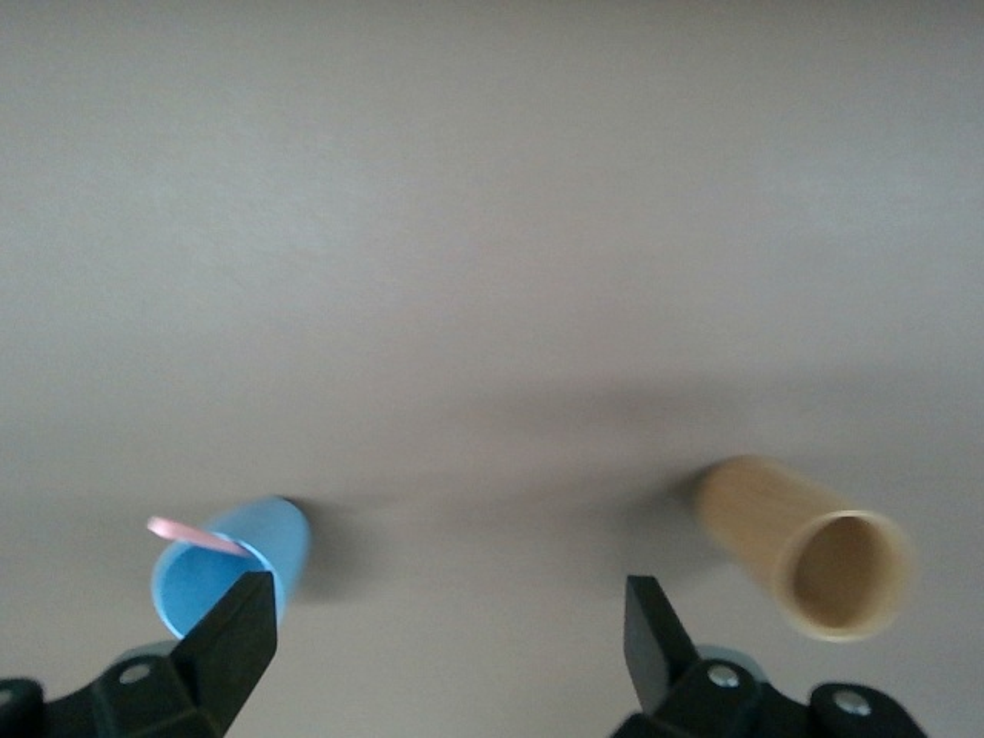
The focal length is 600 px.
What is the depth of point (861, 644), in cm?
49.8
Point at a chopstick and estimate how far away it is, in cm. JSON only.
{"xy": [197, 534], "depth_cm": 35.5}
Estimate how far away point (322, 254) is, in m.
0.442
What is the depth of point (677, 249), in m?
0.447
